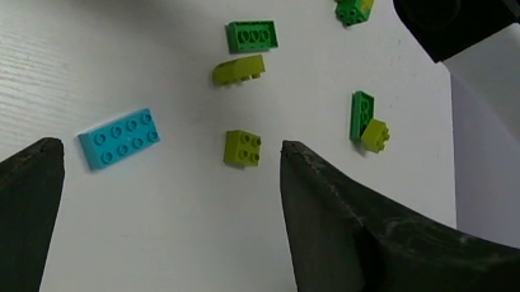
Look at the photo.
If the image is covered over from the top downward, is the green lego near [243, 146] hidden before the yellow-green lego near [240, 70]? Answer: no
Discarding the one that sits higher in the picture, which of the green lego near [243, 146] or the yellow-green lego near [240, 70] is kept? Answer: the green lego
